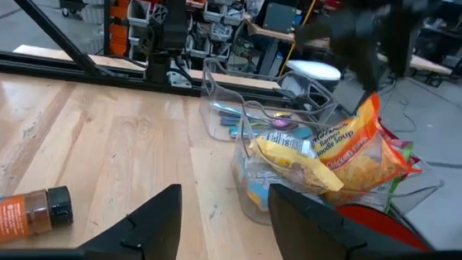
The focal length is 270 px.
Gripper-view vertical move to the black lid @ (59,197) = down
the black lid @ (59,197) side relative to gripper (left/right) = left
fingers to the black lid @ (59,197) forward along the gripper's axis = 152 mm
